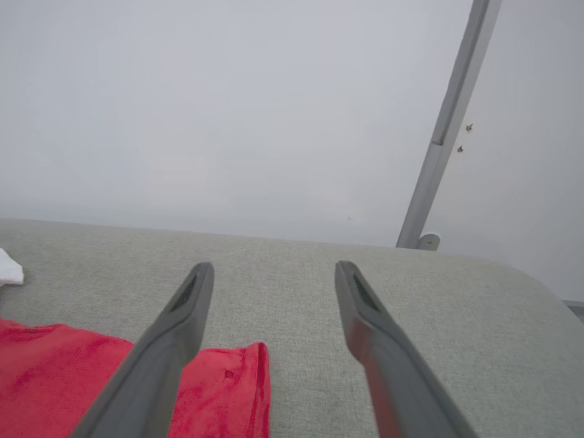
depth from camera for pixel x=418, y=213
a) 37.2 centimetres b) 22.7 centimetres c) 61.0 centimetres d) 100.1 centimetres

c

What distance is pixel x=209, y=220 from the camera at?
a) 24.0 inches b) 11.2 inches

a

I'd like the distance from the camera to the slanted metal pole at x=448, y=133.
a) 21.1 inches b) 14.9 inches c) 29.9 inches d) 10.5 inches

a

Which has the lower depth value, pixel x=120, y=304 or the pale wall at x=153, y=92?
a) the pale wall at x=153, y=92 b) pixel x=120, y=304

b

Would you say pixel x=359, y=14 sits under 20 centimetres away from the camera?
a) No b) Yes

a

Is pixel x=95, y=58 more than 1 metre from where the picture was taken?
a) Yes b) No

b

